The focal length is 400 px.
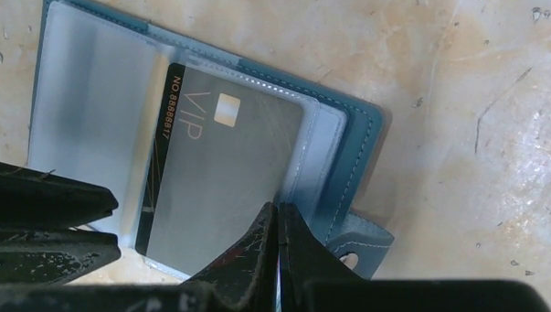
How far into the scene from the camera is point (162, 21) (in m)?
0.163

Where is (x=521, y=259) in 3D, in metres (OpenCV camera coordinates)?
(0.084, 0.035, 0.130)

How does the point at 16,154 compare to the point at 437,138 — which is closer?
the point at 437,138

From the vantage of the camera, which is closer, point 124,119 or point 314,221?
point 314,221

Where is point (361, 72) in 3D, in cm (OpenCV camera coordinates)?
(3.0, -2.9, 13.7)

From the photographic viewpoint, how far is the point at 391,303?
0.033 metres

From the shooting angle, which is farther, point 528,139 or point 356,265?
point 356,265

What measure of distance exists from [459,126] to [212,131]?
90 mm

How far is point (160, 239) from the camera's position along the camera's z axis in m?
0.177

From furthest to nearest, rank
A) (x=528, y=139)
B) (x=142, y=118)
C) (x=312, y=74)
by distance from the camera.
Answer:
(x=142, y=118) → (x=312, y=74) → (x=528, y=139)

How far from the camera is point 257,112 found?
148 millimetres

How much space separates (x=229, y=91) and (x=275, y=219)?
54mm

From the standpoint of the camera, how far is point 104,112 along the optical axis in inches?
6.88

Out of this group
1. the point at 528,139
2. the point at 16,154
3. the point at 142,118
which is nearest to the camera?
the point at 528,139

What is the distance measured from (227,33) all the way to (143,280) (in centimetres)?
12.7

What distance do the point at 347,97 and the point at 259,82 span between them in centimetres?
3.3

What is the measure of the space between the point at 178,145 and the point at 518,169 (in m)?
0.125

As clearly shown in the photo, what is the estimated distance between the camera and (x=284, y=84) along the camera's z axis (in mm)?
145

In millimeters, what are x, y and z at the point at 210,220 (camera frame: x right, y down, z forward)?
(-27, 26, 165)

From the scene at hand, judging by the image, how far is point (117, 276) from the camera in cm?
20.4

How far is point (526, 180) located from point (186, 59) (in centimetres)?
12.9

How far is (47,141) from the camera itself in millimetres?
190

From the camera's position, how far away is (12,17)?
7.63 inches
